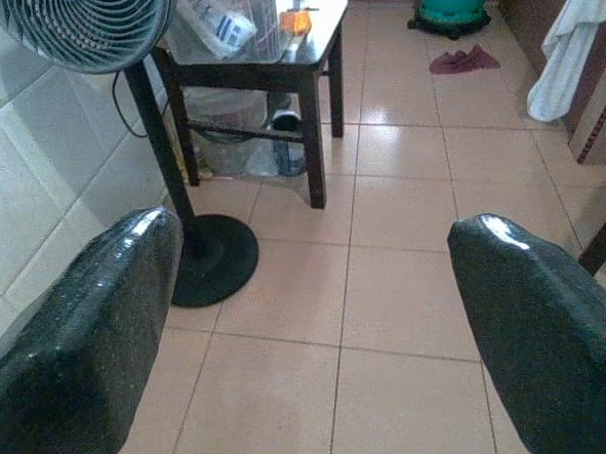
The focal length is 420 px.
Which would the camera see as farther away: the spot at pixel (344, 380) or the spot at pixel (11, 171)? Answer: spot at pixel (344, 380)
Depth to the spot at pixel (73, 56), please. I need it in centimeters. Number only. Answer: 54.8
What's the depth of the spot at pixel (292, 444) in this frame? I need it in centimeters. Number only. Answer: 74.6
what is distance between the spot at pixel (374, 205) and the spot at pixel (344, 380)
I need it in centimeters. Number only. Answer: 46.5
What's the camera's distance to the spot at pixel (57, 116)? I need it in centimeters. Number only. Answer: 75.4
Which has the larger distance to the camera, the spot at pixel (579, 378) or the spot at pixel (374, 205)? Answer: spot at pixel (374, 205)
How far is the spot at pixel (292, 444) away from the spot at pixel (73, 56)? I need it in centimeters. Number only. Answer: 70.9
